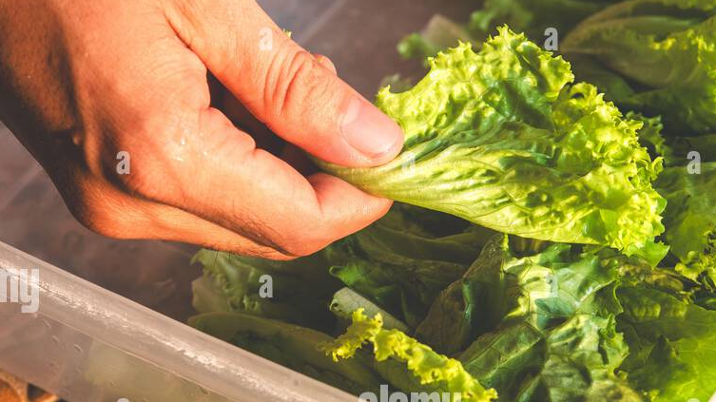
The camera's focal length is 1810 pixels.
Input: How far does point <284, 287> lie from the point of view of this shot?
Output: 636 mm from the camera.
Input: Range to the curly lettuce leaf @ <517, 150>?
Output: I'd say 586 mm.
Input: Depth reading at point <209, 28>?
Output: Depth: 528 mm.
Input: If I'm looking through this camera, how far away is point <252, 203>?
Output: That's 532 mm.
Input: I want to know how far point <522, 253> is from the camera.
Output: I'd estimate 590 mm.
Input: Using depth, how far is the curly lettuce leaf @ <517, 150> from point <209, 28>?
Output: About 113 mm.
